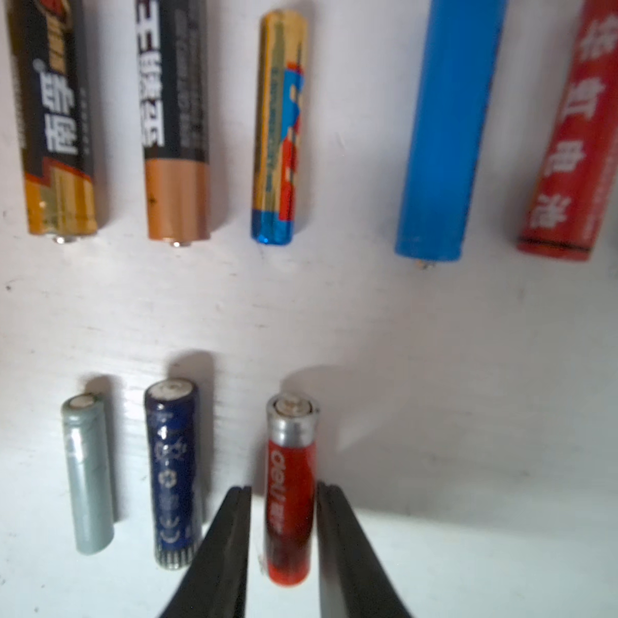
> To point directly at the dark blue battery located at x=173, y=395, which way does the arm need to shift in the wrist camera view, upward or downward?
up
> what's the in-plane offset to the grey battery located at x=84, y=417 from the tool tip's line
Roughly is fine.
left 5 cm / up 2 cm
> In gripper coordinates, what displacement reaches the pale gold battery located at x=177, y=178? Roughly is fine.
left 2 cm / up 8 cm / forward 1 cm
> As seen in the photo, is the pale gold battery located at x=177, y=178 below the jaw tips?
no
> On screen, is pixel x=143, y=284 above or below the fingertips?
above
